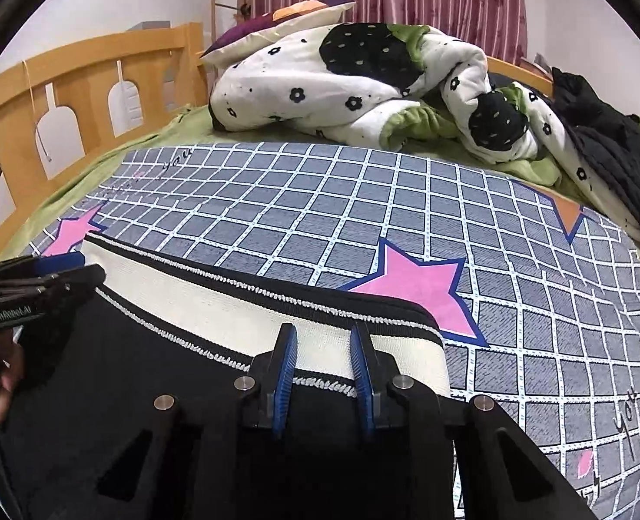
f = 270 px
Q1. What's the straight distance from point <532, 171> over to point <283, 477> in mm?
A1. 602 mm

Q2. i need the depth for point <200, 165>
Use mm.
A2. 387 mm

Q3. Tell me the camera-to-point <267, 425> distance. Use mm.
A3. 60 mm

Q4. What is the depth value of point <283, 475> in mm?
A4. 73 mm

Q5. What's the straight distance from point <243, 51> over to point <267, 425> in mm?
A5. 624 mm

